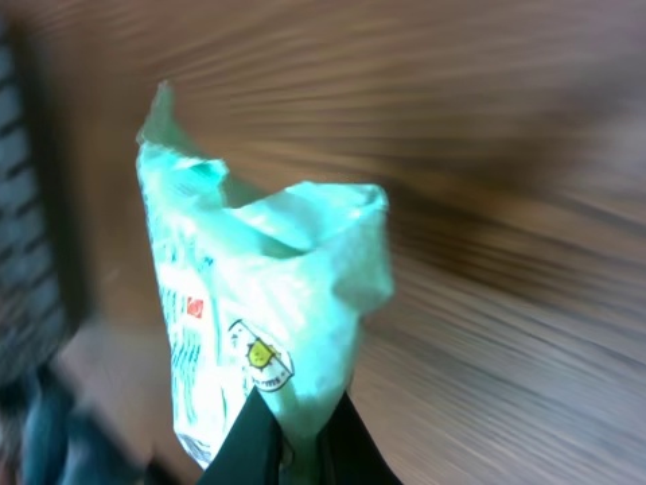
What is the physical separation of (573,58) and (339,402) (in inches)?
4.52

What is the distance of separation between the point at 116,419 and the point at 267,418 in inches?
22.99

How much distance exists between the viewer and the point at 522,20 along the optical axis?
0.13m

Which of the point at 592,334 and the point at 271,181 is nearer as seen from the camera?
the point at 592,334

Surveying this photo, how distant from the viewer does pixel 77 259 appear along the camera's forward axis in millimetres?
458

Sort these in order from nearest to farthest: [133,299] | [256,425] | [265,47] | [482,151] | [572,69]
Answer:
1. [256,425]
2. [572,69]
3. [482,151]
4. [265,47]
5. [133,299]

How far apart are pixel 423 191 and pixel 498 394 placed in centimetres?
8.2

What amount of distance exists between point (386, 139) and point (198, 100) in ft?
0.44

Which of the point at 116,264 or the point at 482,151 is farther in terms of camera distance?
the point at 116,264

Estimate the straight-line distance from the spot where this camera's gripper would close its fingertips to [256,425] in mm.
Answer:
26

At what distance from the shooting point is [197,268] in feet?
0.34

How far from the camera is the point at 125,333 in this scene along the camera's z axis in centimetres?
44.6

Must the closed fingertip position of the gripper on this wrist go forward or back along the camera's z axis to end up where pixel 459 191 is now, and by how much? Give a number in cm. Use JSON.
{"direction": "forward", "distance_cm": 6.3}

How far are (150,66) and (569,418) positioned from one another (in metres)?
0.29

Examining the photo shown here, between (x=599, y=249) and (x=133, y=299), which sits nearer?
(x=599, y=249)

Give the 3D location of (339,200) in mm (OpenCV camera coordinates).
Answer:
(4, -10, 103)

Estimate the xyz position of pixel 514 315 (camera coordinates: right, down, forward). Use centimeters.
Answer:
(6.8, 2.6, 15.6)

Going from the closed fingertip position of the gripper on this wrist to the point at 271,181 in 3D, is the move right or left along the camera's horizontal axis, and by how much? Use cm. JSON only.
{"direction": "left", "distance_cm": 2.5}

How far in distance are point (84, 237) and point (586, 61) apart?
474mm

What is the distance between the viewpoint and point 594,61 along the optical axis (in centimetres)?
12.1

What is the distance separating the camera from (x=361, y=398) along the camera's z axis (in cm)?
22.2

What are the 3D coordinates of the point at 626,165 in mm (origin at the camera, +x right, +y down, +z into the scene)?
(84, -22, 122)

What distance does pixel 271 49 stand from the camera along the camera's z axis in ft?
0.67

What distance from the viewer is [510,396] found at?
6.49 inches

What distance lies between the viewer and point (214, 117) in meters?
0.25

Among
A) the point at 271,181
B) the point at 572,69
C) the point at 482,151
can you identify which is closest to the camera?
the point at 572,69

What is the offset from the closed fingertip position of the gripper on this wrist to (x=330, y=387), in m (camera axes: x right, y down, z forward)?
(0.004, -0.008, -0.014)
